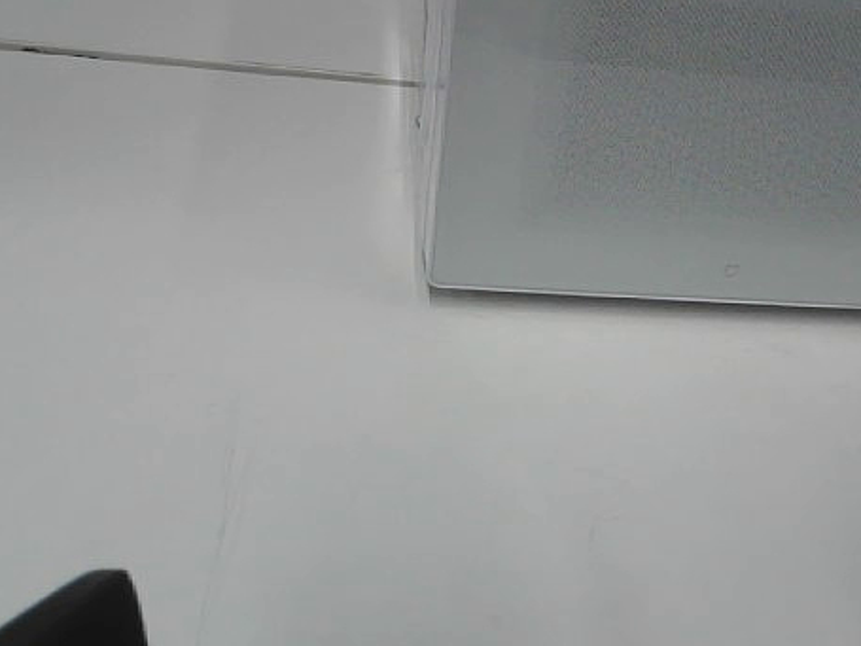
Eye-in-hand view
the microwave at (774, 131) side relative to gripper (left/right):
right
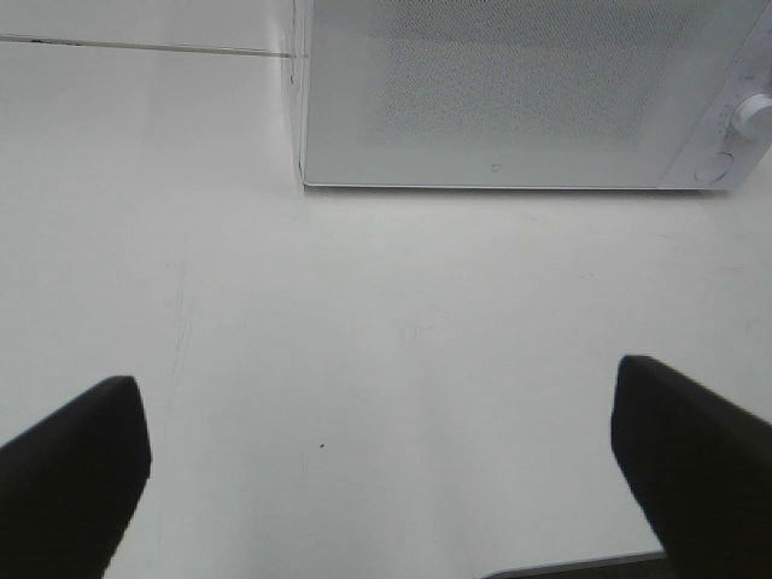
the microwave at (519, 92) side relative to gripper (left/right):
right
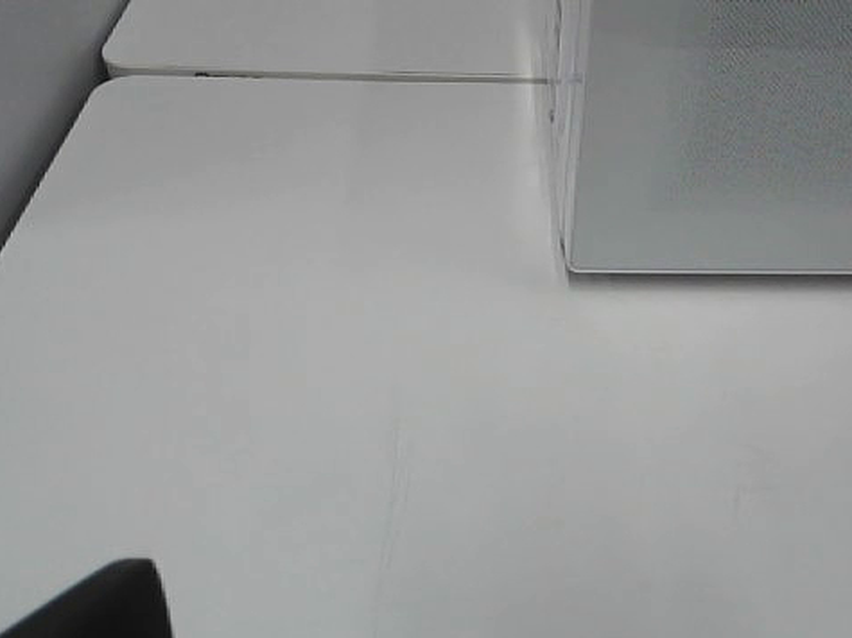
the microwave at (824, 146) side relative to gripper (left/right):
right
